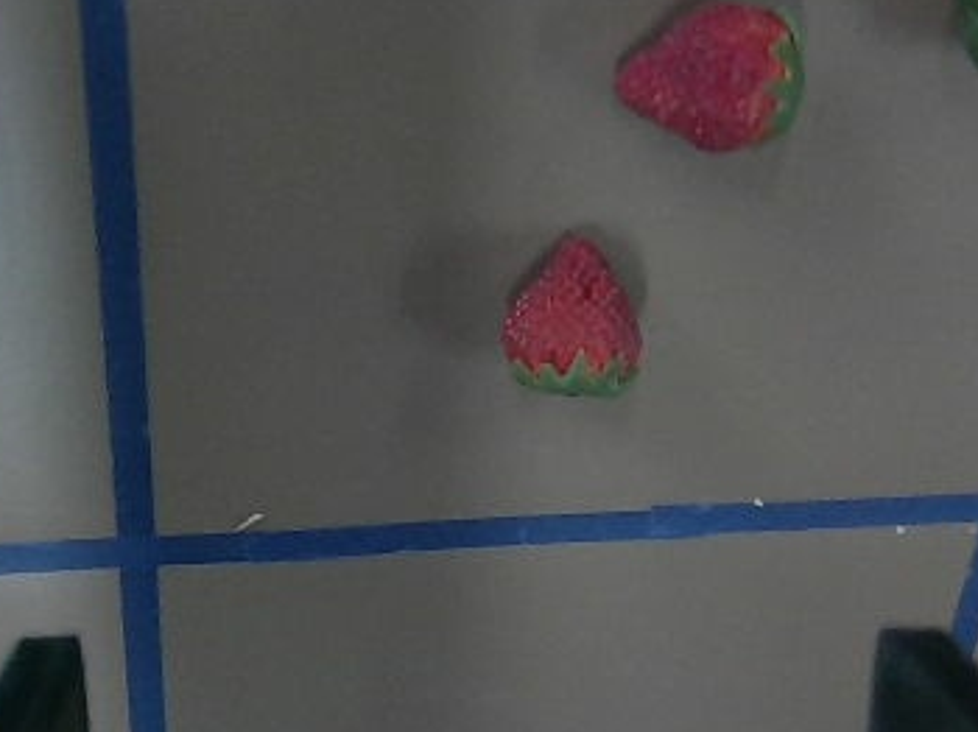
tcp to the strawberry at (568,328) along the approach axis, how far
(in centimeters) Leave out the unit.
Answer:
13.9
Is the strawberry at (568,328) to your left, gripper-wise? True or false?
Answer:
False.
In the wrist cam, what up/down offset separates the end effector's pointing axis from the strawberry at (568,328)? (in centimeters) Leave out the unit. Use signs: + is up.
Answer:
+1.3
